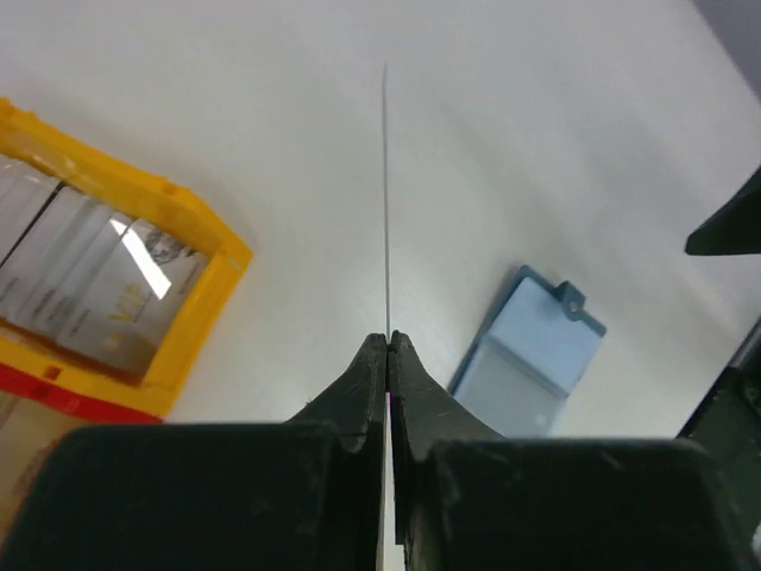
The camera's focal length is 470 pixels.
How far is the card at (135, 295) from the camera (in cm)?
28.9
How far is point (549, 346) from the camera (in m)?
0.402
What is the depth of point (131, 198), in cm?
27.4
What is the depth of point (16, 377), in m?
0.223
